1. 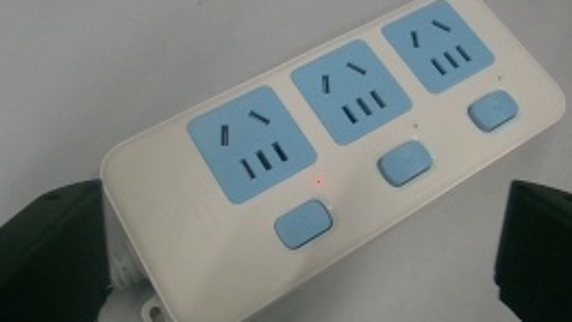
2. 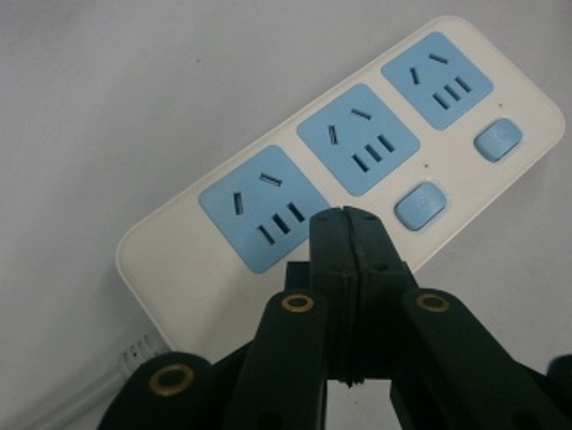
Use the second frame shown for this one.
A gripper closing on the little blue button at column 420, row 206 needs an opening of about 0.5 inches.
